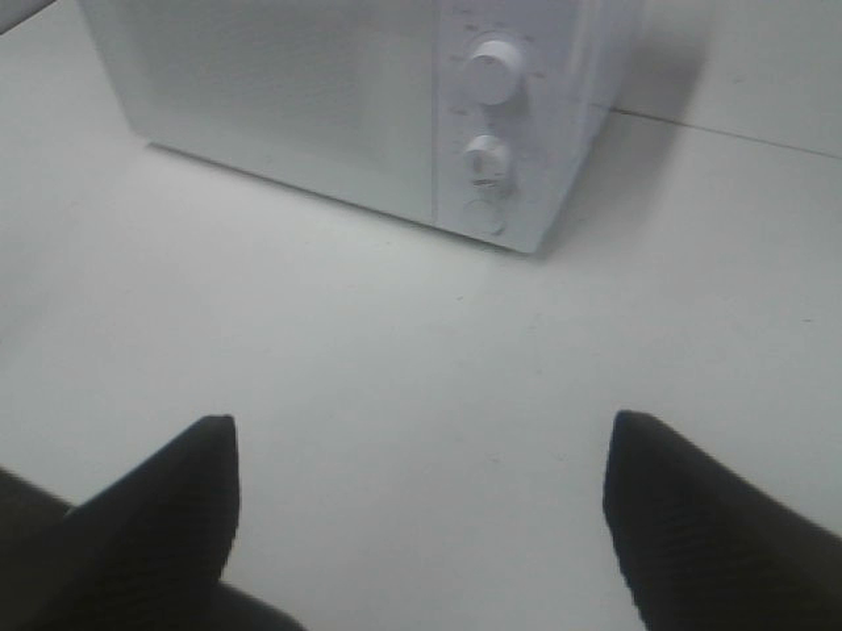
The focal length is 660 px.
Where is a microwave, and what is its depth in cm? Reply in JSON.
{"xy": [449, 115], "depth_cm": 48.2}
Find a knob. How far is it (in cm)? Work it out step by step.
Position in the image: (492, 71)
Edges: (493, 40), (493, 104)
Apparent span = 104 − 40 = 64 px
Real span ≈ 4.0 cm
Distance = focal length × real span / apparent span = 660 × 4.0 / 64 = 41.2 cm
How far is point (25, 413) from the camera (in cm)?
50.1
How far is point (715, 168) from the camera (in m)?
0.65
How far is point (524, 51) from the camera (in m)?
0.42
